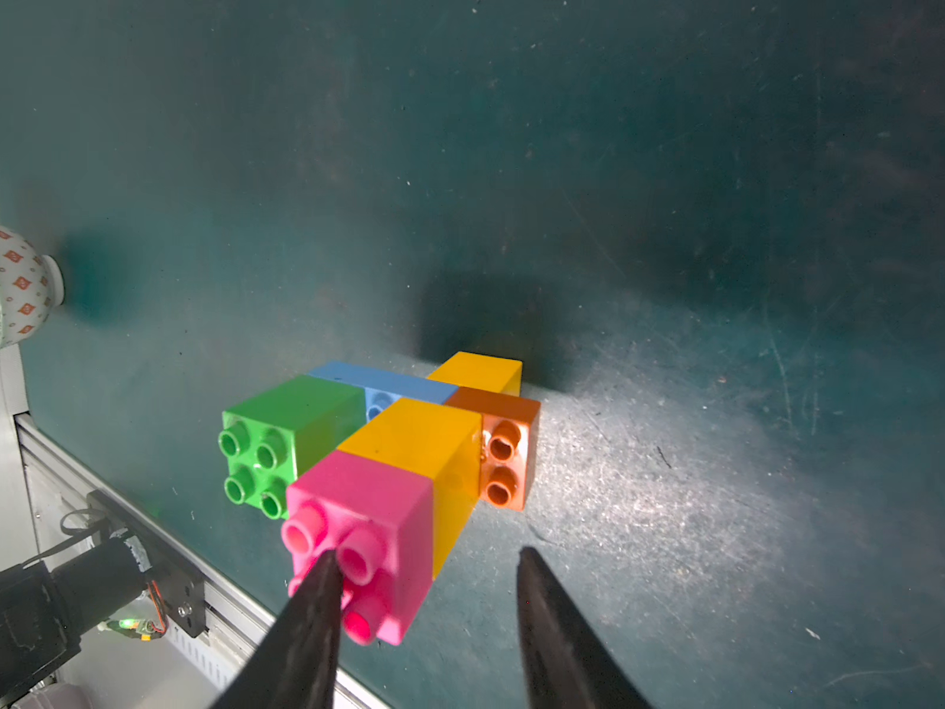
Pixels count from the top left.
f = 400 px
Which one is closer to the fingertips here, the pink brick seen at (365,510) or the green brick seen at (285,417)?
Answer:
pink brick
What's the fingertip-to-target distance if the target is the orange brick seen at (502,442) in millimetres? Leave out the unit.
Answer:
49
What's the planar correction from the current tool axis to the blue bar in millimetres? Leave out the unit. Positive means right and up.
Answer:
-16, 4
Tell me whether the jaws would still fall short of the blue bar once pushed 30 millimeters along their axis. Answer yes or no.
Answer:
yes
